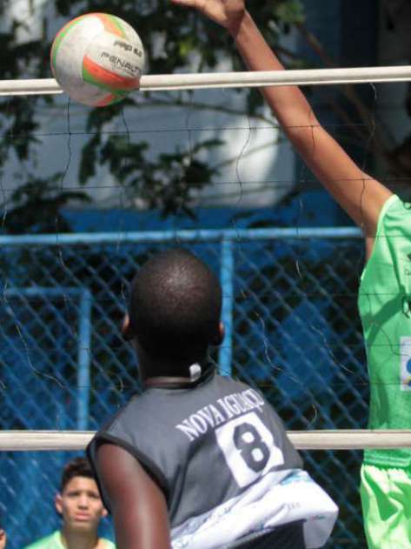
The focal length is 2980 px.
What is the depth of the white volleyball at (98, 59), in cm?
850.8
